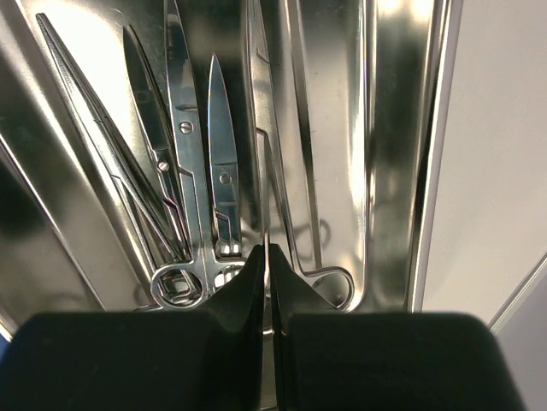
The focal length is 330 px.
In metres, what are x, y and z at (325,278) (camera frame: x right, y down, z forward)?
(0.031, 0.042, 0.185)

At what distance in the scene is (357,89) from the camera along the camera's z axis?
13.0 cm

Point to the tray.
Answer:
(402, 128)

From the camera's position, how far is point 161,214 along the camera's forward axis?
0.15 meters

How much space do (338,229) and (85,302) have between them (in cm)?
13.8

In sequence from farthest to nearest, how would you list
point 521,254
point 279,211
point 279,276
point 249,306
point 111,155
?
point 521,254 > point 279,211 > point 111,155 > point 279,276 > point 249,306

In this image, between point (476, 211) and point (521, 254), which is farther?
point (521, 254)

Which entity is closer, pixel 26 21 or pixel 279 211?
pixel 26 21

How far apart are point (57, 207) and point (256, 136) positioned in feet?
0.31

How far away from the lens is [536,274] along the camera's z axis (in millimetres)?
210

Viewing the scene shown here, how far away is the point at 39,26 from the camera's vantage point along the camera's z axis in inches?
4.22

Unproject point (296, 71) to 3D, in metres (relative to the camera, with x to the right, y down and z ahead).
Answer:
(0.010, -0.050, 0.125)

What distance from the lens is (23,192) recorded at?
138 millimetres

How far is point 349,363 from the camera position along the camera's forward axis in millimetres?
30

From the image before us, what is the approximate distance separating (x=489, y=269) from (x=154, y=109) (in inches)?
8.18

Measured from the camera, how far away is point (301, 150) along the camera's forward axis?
143 millimetres

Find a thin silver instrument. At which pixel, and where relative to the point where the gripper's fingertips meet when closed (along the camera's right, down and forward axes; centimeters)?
(259, 128), offset (-0.3, -5.1, -1.3)

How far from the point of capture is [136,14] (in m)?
0.11

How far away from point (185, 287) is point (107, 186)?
62 mm
